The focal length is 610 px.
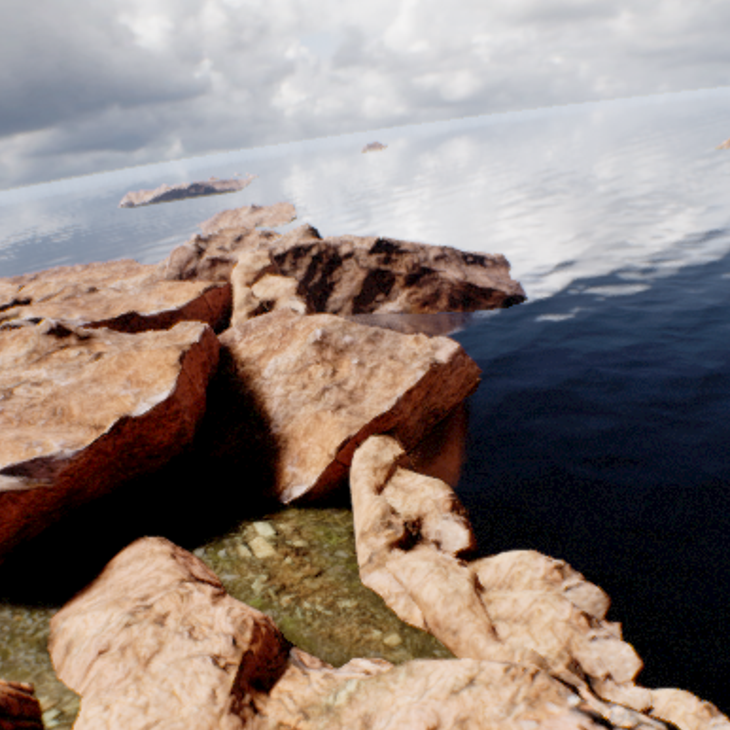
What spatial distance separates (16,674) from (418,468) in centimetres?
3446

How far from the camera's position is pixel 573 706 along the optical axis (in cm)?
2060

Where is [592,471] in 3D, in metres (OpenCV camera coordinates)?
(17.91, 8.90, 50.14)

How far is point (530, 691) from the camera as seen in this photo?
2113 centimetres

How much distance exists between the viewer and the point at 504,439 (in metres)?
55.6

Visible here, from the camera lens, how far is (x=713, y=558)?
132ft

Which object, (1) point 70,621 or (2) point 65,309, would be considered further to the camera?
(2) point 65,309

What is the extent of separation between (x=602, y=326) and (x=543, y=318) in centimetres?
719

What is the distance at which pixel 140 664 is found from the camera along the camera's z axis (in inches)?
953

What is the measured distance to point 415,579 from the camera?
115 feet

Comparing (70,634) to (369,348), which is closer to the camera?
(70,634)

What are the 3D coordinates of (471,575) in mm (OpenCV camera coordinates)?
(6188, 12576, 35259)

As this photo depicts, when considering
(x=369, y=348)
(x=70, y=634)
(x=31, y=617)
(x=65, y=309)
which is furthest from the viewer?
(x=65, y=309)

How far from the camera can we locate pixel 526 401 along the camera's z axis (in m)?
62.0

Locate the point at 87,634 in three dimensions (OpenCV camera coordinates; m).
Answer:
(-13.33, 12.95, 26.25)

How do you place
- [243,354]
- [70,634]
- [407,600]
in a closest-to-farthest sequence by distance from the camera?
[70,634] < [407,600] < [243,354]

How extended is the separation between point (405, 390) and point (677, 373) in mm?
31043

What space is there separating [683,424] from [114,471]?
47.9m

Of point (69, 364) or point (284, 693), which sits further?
point (69, 364)

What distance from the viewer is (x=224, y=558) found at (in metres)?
37.2

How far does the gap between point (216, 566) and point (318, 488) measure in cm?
1133

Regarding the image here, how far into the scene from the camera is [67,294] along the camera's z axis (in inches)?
3036

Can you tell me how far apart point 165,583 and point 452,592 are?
51.8ft
